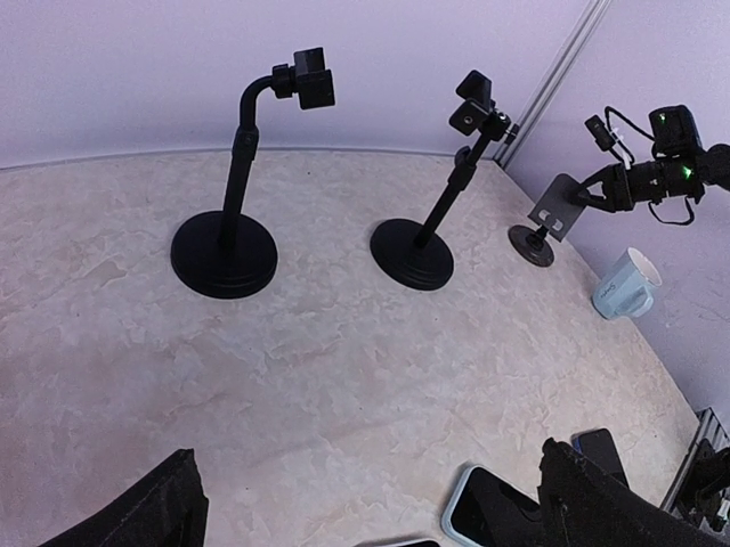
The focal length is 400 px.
Work out how far the stand near x=408, y=251 is from the camera's viewpoint.
a) 492 mm
b) 845 mm
=> a)
